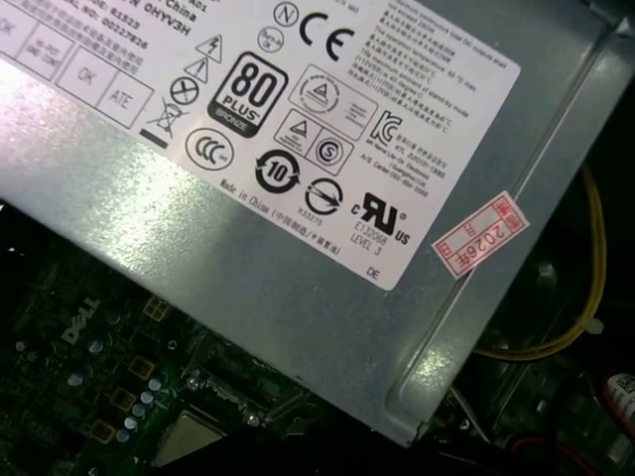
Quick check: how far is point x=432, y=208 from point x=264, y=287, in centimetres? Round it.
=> about 3 centimetres
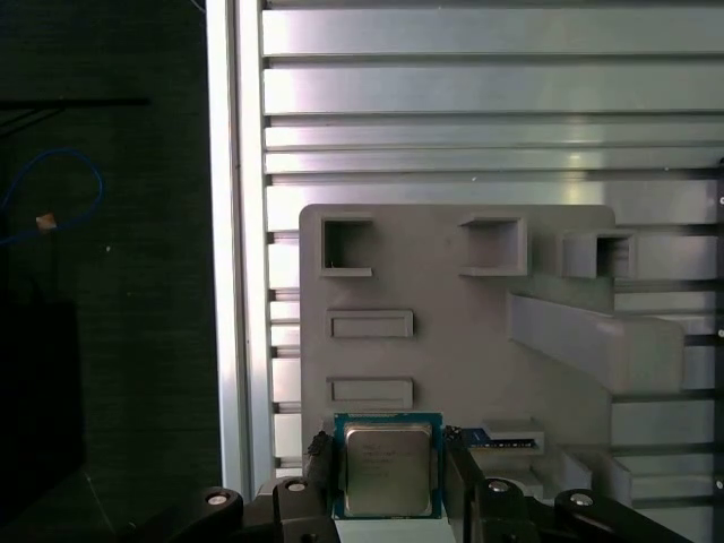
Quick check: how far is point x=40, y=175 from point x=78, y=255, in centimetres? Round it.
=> about 22 centimetres
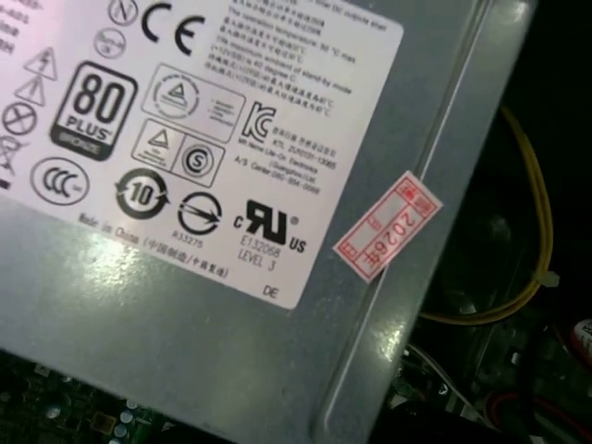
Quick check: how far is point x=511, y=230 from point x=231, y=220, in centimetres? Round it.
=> about 20 centimetres
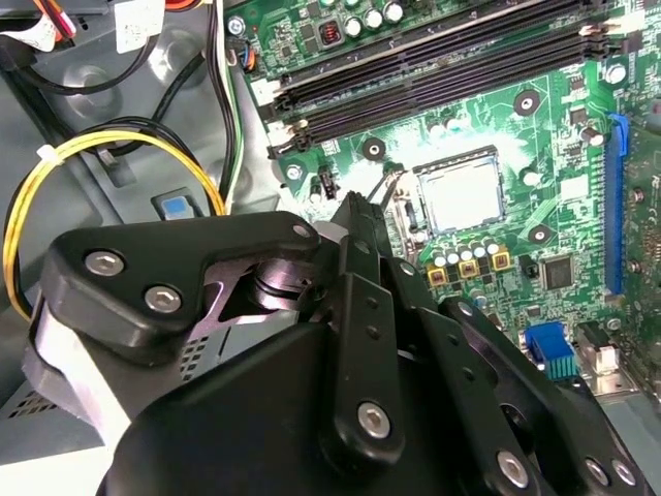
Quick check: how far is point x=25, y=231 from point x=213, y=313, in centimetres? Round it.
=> about 14 centimetres
